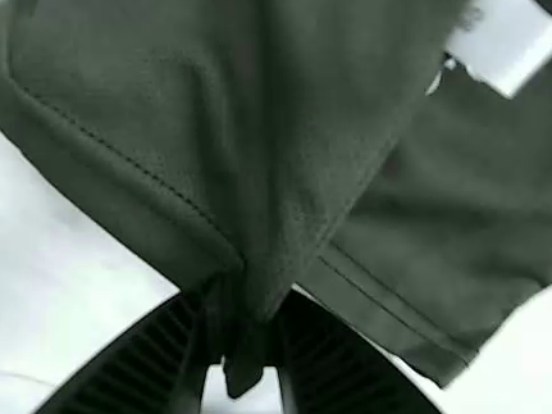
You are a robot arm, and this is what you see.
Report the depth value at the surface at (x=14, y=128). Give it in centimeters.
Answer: In this image, the depth of the surface at (x=14, y=128) is roughly 16.8 cm.
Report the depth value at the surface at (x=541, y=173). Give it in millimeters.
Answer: The distance between the lens and the surface at (x=541, y=173) is 177 mm.
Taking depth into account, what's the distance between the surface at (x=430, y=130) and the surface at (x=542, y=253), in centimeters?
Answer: The distance of the surface at (x=430, y=130) from the surface at (x=542, y=253) is about 5.6 cm.
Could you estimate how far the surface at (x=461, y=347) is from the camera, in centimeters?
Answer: The distance from the camera to the surface at (x=461, y=347) is 19.6 cm.
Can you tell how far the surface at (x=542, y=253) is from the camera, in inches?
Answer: Along the camera's viewing axis, the surface at (x=542, y=253) is 7.3 in out.
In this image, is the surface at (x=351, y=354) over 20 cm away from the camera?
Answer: no
